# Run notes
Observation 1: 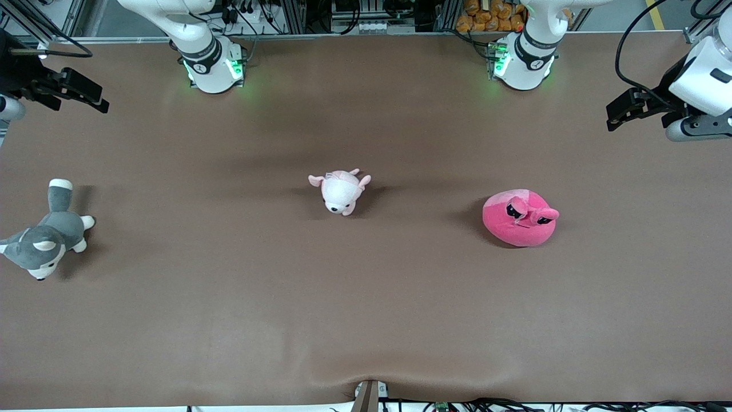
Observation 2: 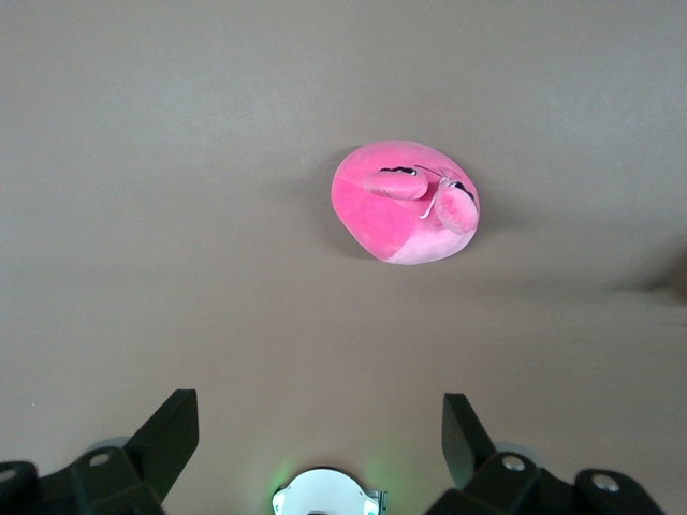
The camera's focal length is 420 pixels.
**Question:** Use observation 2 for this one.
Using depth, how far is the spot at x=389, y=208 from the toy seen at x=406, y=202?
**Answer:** Approximately 1in.

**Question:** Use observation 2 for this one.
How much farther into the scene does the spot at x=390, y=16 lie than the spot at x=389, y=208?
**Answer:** Approximately 3in.

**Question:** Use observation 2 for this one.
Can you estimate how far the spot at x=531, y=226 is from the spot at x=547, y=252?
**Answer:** Approximately 2in.

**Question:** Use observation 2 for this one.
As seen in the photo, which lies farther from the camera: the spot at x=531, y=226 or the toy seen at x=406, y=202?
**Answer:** The spot at x=531, y=226.

